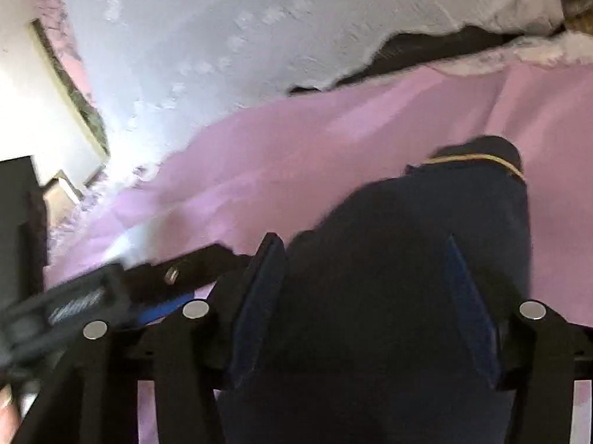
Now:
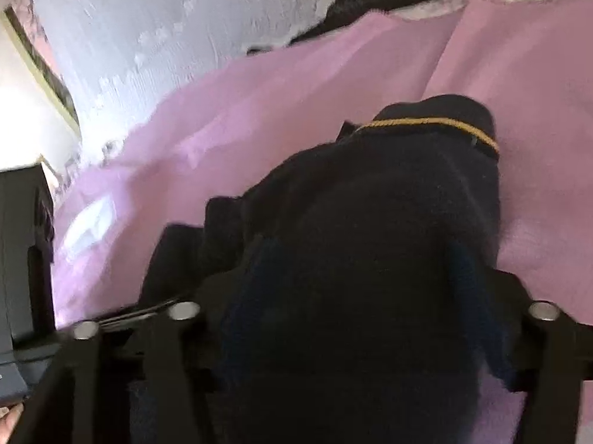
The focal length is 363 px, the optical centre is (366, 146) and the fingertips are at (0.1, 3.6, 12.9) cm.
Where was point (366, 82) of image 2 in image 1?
[420, 133]
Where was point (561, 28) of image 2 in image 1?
[588, 92]
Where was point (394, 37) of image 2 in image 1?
[443, 91]
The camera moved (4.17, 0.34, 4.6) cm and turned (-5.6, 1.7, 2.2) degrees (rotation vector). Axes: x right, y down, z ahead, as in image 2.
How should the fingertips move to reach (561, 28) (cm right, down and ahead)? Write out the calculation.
Match in image 1: (588, 92)
Lens distortion: too large to triangulate
Depth ~ 21.1 cm
Right of the camera ~ 13.2 cm
Down from the camera ~ -8.1 cm
From the fingertips = (right, down, depth) - fingertips = (13.2, -8.1, 21.1) - (0.1, 3.6, 12.9) = (13.1, -11.7, 8.2) cm
Is that point where the fingertips would close? no
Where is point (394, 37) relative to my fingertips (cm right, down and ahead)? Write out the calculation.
Match in image 1: (443, 91)
Lens distortion: small
Corrected for the turn = (443, 91) rotated by (5.6, -1.7, -2.2) degrees = (430, 52)
Disparity in x = 430 - 394 = 36 px
Pixels from centre = 430 - 366 = 64 px
Depth = (focal length * move right - pixels from centre * move ahead) / disparity = (363 * 4.17 - 64 * 4.6) / 36 = (1513.71 - 294.4) / 36 = 1219.31 / 36 = 33.9 cm
Right of the camera ~ 2.7 cm
Down from the camera ~ -10.6 cm
From the fingertips = (right, down, depth) - fingertips = (2.7, -10.6, 33.9) - (0.1, 3.6, 12.9) = (2.6, -14.2, 21.0) cm
Is that point where the fingertips would close? no
